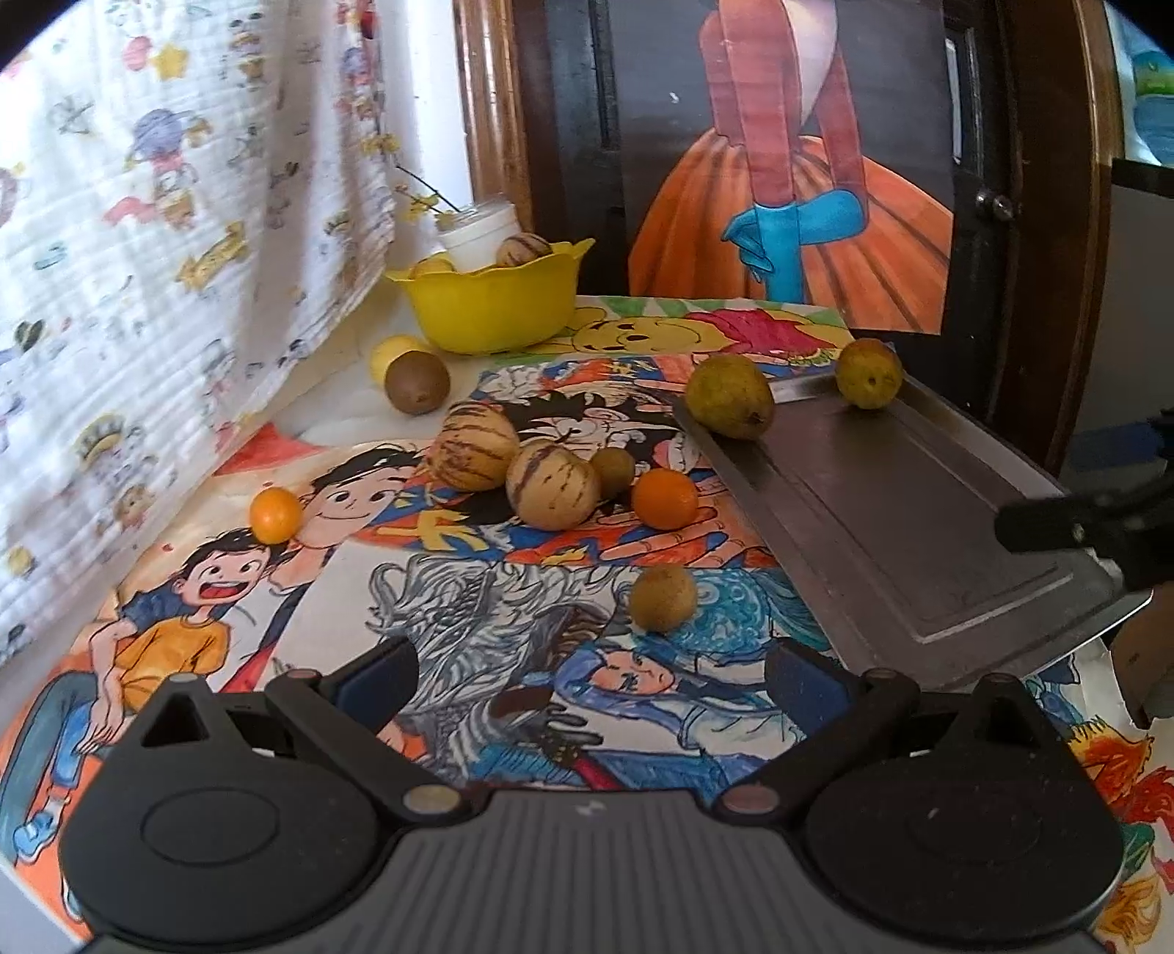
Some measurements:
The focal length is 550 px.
**Question:** Assuming they are the same real size, which would fill more of this camera's frame, the striped melon-like fruit at (470, 455) or the white jar?
**Answer:** the striped melon-like fruit

**Question:** Reading the image from right to left, which do you come to first, the white jar or the small orange at (662, 494)?
**Answer:** the small orange

**Question:** A crop window starts centred on the image; to bring it closer to the metal tray at (874, 508), should it slide left or right?
**Answer:** right

**Question:** Sorting objects by depth in ascending order, with depth measured from the camera, which comes last, the white jar or the small orange at (662, 494)?
**Answer:** the white jar

**Question:** Reading across the image the way English is read, which one comes earlier, the small orange at (662, 494) or the white jar?
**Answer:** the white jar

